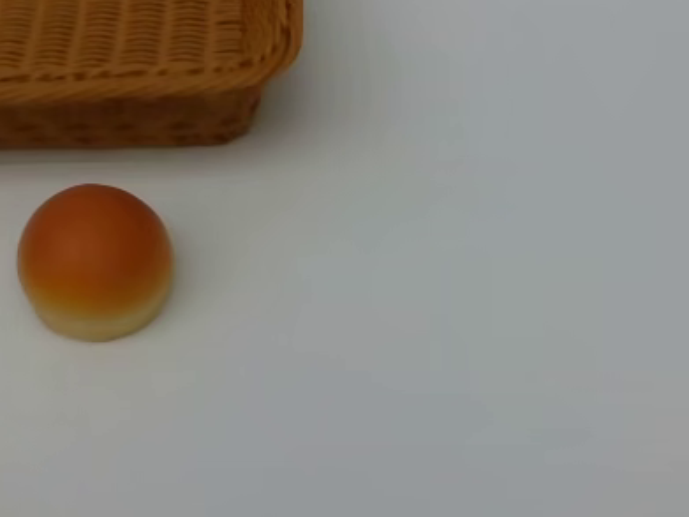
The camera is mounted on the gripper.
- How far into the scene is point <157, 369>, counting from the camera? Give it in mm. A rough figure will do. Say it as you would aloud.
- Four hundred fifty-six millimetres
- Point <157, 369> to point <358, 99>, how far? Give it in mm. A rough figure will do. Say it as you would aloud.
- Two hundred one millimetres
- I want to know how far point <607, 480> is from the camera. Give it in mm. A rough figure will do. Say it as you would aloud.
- Four hundred twenty-three millimetres
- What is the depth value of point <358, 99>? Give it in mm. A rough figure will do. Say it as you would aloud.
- Five hundred seventy-eight millimetres
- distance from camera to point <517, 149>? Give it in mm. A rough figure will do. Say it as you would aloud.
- Five hundred fifty-one millimetres
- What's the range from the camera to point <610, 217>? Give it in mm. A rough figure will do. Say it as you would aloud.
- Five hundred nineteen millimetres
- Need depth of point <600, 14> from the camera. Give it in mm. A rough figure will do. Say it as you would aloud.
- Six hundred thirty-one millimetres
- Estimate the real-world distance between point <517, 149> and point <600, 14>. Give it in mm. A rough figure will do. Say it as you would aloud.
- One hundred thirty-three millimetres
